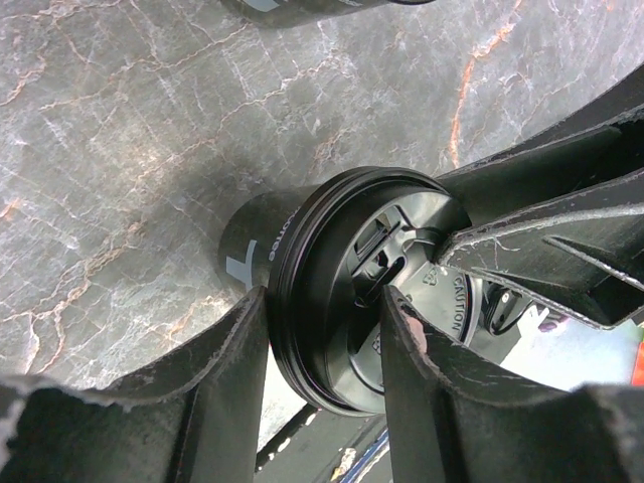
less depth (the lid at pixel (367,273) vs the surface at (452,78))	The lid at pixel (367,273).
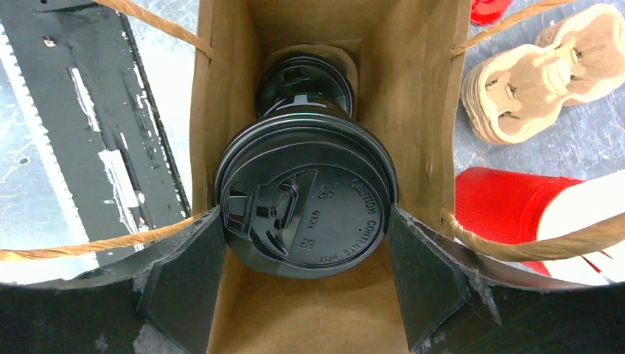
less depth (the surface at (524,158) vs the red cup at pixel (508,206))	The red cup at pixel (508,206).
